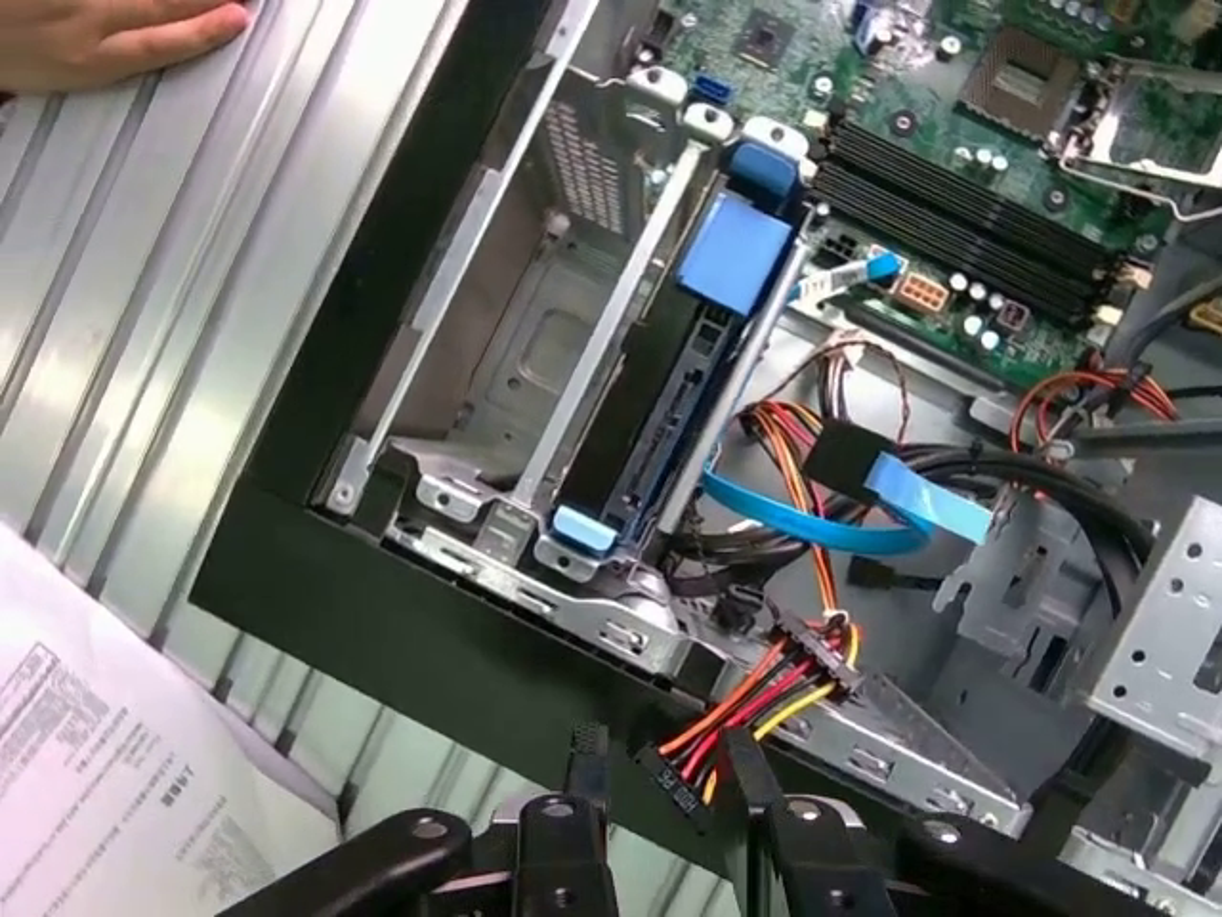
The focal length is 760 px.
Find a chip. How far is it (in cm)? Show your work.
Pixel: (1020, 85)
Edges: (978, 61), (1066, 105)
Span in the image = sqrt((1066 - 978)^2 + (105 - 61)^2) = 98 px
True span: about 4.3 cm
Distance from the camera = focal length * true span / span in the image = 760 * 4.3 / 98 = 33.3 cm
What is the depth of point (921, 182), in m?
0.327
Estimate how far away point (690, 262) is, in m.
0.196
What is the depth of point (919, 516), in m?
0.159
